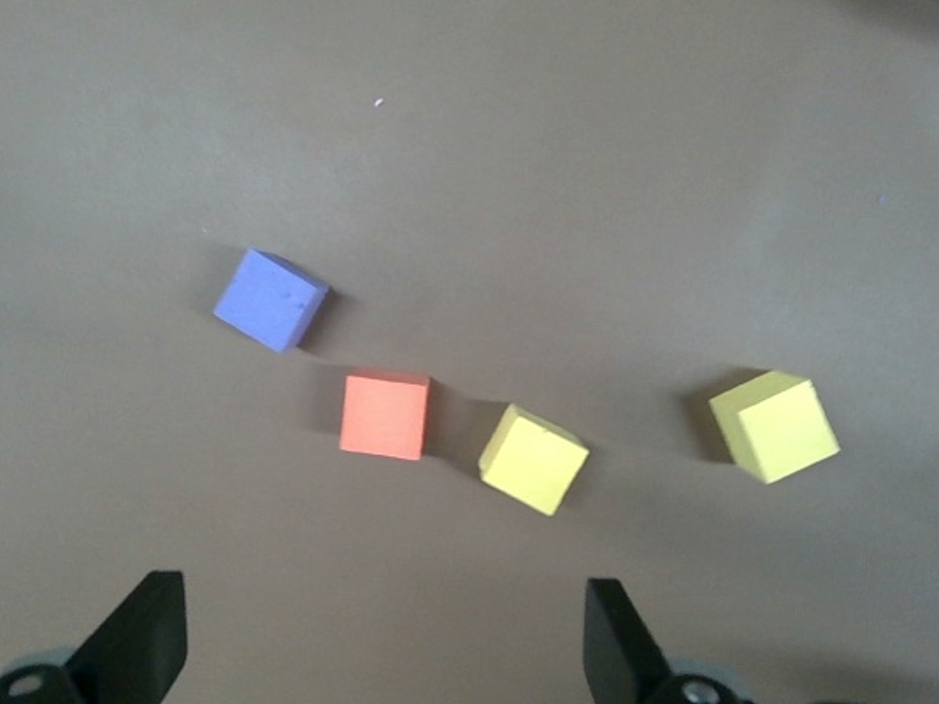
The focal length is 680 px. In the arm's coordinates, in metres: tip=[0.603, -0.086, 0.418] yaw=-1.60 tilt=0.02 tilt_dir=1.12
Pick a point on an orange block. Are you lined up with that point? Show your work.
Orange block: at (385, 402)
Where the gripper would land: (425, 400)
Offset right in the image ≈ -0.032 m
Offset up in the image ≈ -0.001 m
Image right, in the arm's axes = (cos(yaw), sin(yaw)) = (cos(-1.60), sin(-1.60)) = (-0.029, -1.000)
Image up, in the arm's axes = (-sin(yaw), cos(yaw)) = (1.000, -0.029)
Move = offset right * image right + offset up * image up = -0.032 * (-0.029, -1.000) + (-0.001) * (1.000, -0.029) = (0.000, 0.032) m
New position = tip + move = (0.603, -0.086) + (0.000, 0.032) = (0.603, -0.054) m
Distance to move = sqrt(0.000^2 + 0.032^2) = 0.032 m
Lined up (within 0.02 m)? 0.032 >= 0.02, so no
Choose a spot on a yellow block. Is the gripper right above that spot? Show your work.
Yellow block: at (530, 462)
Where the gripper would land: (425, 400)
Offset right in the image ≈ 0.081 m
Offset up in the image ≈ -0.051 m
Image right, in the arm's axes = (cos(yaw), sin(yaw)) = (cos(-1.60), sin(-1.60)) = (-0.029, -1.000)
Image up, in the arm's axes = (-sin(yaw), cos(yaw)) = (1.000, -0.029)
Move = offset right * image right + offset up * image up = 0.081 * (-0.029, -1.000) + (-0.051) * (1.000, -0.029) = (-0.053, -0.080) m
New position = tip + move = (0.603, -0.086) + (-0.053, -0.080) = (0.550, -0.166) m
Distance to move = sqrt((-0.053)^2 + (-0.080)^2) = 0.096 m
Lined up (within 0.02 m)? 0.096 >= 0.02, so no
